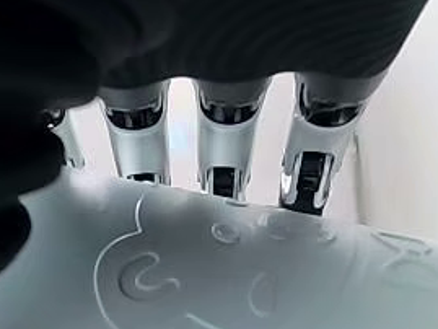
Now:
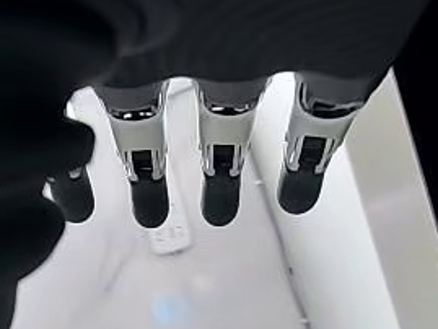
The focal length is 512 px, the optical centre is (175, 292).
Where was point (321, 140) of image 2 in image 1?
on the gripper
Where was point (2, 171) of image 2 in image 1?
on the gripper
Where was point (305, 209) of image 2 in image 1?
moved
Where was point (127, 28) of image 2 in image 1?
on the gripper
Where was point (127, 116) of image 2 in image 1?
on the gripper
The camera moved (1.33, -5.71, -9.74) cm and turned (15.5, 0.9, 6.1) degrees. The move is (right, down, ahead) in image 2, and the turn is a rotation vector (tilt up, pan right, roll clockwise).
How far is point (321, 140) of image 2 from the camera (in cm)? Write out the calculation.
Same point in image 1: it moves with the camera, so can't triangulate
Estimated depth: about 15.0 cm
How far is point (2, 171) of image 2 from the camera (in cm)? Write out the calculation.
Same point in image 1: it moves with the camera, so can't triangulate
Estimated depth: about 5.9 cm
